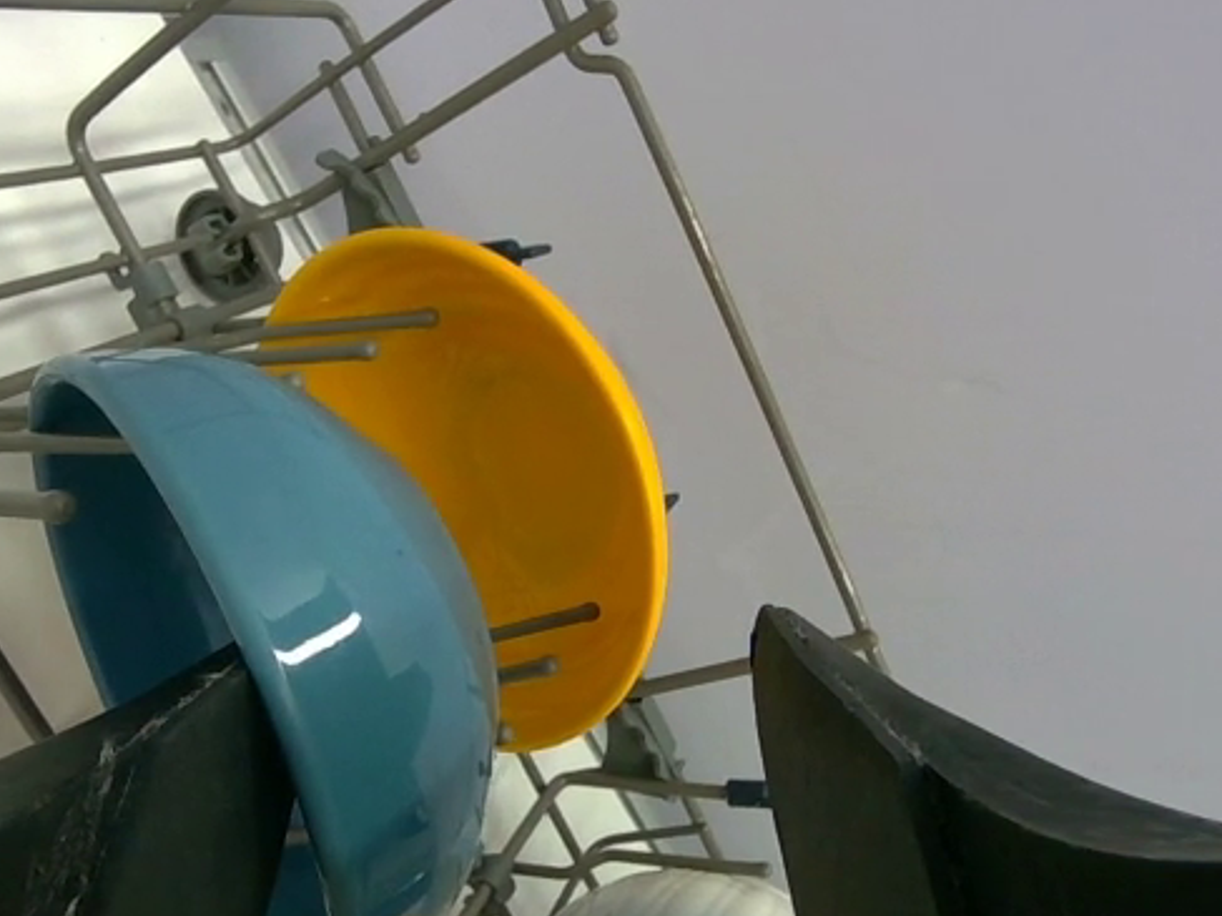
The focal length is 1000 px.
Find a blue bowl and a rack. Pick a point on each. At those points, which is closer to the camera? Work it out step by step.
Blue bowl: pixel (252, 528), depth ≈ 12.6 cm
Rack: pixel (224, 244), depth ≈ 29.3 cm
Compare the depths: 12.6 < 29.3
Closer to the camera: blue bowl
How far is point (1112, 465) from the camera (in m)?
0.369
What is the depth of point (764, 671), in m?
0.144
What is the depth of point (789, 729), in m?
0.127
